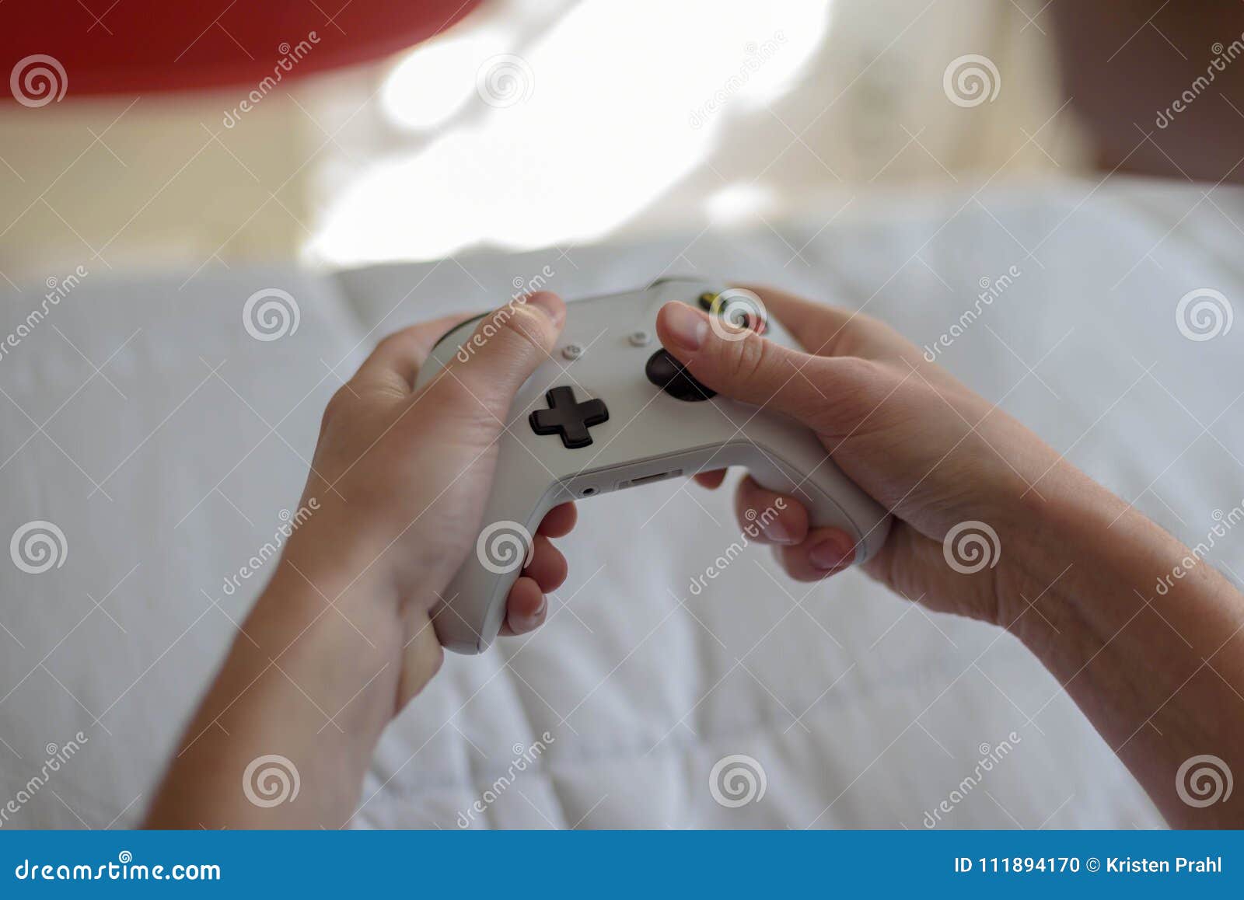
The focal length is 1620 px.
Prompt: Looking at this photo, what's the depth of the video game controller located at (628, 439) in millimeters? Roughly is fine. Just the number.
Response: 522

